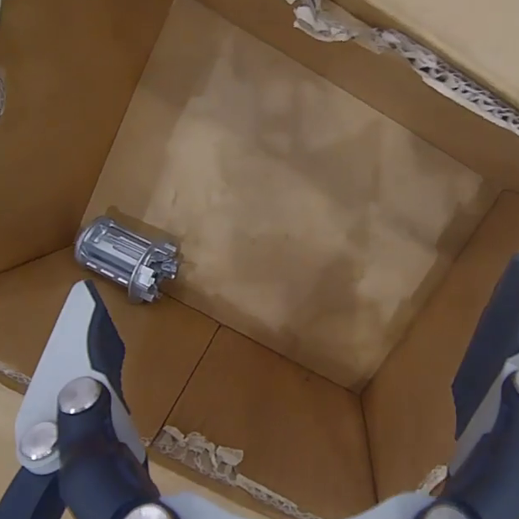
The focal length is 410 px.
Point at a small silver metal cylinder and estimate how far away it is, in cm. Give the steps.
Position in the image: (129, 260)
Edges: (86, 226), (165, 280)
Span in the image = √((165 − 86)² + (280 − 226)²) = 96 px
Real span ≈ 7.1 cm
Distance = focal length × real span / span in the image = 410 × 7.1 / 96 = 30.3 cm
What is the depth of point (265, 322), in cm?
36.2
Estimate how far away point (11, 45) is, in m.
0.19
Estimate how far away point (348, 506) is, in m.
0.25
